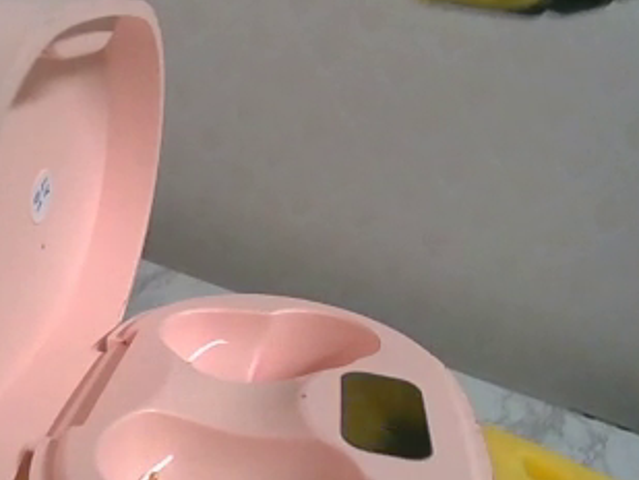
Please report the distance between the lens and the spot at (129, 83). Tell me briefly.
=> The spot at (129, 83) lies at roughly 0.089 metres from the camera.
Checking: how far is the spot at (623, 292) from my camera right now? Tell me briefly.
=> Along the camera's viewing axis, the spot at (623, 292) is 0.720 metres out.
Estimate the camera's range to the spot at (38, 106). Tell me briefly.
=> The camera sees the spot at (38, 106) at a depth of 0.072 metres.
